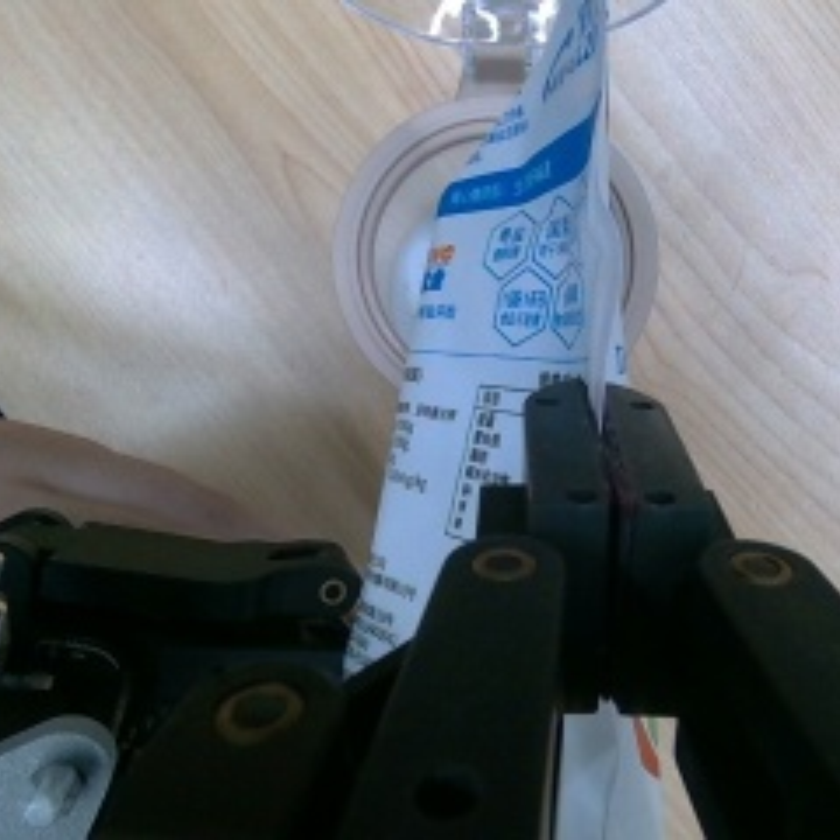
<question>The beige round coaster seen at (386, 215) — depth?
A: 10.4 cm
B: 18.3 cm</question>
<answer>B</answer>
